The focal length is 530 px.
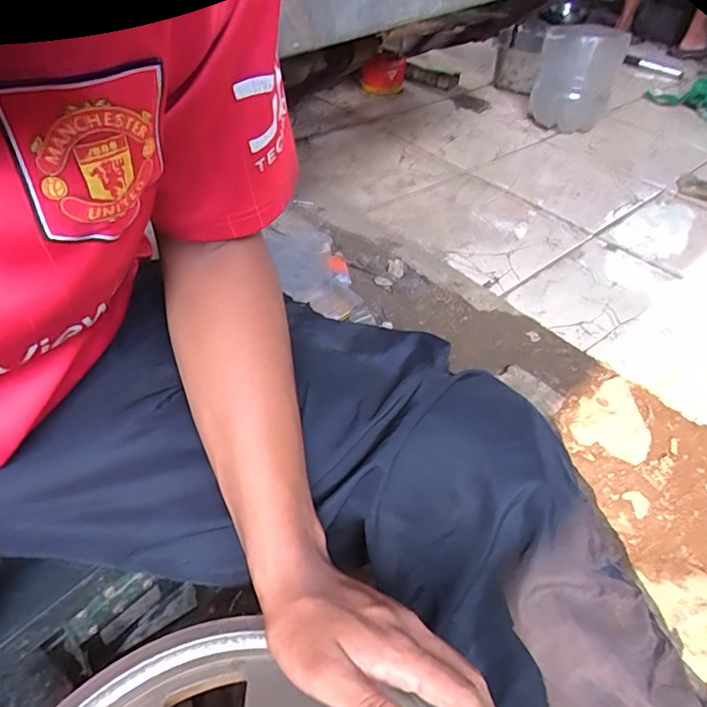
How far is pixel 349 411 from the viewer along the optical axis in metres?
0.416

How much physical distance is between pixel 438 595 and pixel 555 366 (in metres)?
0.577

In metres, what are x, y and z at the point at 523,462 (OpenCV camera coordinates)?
(0.136, 0.088, 0.426)

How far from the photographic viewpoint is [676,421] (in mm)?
878

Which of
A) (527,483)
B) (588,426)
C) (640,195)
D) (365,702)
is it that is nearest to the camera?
(365,702)

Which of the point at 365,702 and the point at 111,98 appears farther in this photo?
the point at 365,702

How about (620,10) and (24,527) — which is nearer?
(24,527)

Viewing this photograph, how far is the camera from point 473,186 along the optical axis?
137.9 centimetres

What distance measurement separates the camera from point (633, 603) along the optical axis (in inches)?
17.87

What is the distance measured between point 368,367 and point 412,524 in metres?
0.136

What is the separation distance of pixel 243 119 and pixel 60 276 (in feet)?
0.418

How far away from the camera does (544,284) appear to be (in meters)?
1.083

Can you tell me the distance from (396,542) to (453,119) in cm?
151.4

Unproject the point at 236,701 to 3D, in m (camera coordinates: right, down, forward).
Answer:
(-0.126, 0.376, 0.573)

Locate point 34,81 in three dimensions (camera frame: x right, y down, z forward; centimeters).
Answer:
(-12.9, -11.0, 21.4)

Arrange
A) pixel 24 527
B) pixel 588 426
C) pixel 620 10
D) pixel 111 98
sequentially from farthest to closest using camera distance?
pixel 620 10 → pixel 588 426 → pixel 24 527 → pixel 111 98

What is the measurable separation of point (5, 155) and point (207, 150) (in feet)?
0.330

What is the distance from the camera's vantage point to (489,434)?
43.3 cm

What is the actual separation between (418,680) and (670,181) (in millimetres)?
1439

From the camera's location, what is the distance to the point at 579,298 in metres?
1.122

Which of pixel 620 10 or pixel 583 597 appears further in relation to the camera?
pixel 620 10

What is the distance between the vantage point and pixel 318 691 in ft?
0.938

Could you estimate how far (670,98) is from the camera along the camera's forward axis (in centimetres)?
167.7
